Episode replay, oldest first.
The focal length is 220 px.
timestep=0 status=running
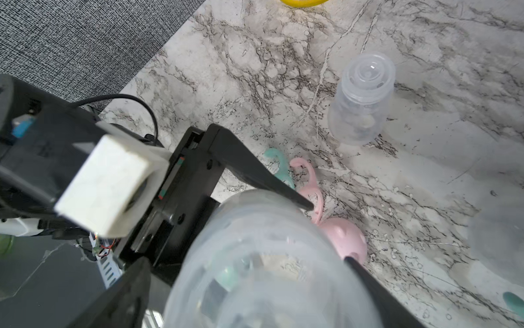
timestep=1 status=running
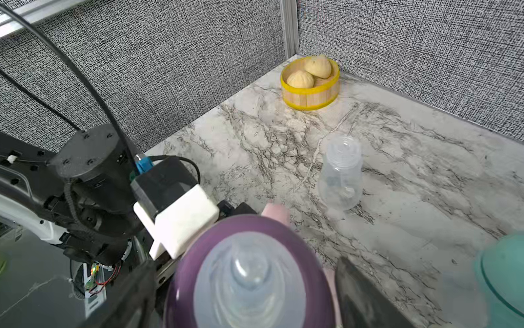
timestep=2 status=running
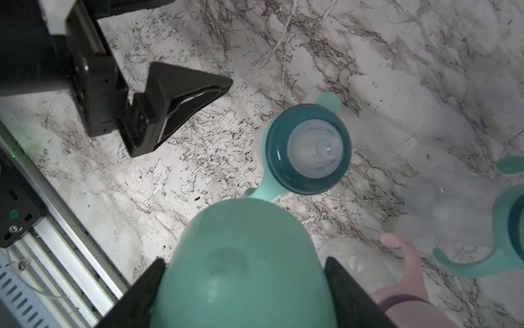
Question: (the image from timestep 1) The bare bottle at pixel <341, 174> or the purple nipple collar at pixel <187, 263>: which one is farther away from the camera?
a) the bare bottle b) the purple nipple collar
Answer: a) the bare bottle

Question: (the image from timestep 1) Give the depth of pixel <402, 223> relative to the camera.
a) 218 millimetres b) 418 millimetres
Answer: b) 418 millimetres

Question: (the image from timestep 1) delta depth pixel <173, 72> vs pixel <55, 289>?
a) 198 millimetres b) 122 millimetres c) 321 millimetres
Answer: a) 198 millimetres

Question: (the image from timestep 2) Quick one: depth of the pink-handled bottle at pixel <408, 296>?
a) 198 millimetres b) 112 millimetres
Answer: a) 198 millimetres

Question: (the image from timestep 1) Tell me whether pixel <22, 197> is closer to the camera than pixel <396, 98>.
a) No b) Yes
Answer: b) Yes

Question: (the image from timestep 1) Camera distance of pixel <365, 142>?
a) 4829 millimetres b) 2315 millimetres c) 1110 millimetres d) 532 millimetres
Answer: d) 532 millimetres

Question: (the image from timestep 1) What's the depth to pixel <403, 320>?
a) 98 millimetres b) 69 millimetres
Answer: b) 69 millimetres

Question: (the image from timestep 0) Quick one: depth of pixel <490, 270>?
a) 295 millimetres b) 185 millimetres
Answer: a) 295 millimetres

